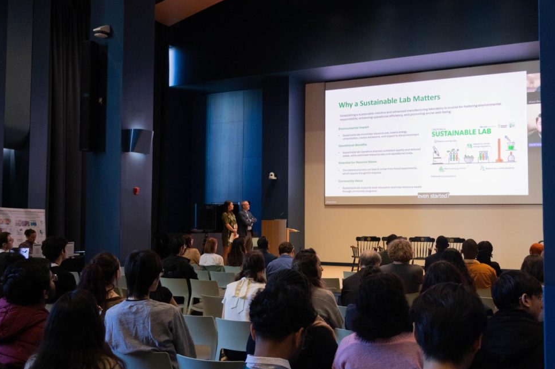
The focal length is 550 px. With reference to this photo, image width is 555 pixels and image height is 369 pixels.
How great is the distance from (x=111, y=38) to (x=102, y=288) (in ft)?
21.3

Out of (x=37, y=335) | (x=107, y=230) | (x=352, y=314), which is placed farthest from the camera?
(x=107, y=230)

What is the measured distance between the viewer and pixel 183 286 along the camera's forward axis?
508cm

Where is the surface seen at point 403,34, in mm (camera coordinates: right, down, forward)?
(2356, -2804, 10198)

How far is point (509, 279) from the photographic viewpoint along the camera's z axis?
241cm

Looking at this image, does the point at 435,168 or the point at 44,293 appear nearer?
the point at 44,293

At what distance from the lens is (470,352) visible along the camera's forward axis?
4.23 feet

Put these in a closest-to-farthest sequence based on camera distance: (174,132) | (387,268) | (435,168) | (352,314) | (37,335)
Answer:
(37,335) → (352,314) → (387,268) → (435,168) → (174,132)

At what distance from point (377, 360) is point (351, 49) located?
9.33 metres

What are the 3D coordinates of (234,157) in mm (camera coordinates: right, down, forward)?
(-1062, -656, 13519)

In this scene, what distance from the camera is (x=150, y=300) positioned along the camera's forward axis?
2.75 metres

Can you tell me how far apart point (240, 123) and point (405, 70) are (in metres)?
4.34

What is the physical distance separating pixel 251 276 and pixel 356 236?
8.38 metres

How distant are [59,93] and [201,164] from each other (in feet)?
13.3

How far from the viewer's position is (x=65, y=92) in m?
11.3

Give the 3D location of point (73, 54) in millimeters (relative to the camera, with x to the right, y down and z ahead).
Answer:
(-4243, -2702, 11596)

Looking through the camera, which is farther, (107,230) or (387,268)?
(107,230)

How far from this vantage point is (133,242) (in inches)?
338

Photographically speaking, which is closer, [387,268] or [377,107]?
[387,268]

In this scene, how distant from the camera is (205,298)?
4223mm

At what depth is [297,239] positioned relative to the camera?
39.3 feet

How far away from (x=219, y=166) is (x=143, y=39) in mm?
5267

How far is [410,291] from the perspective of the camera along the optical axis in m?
4.58
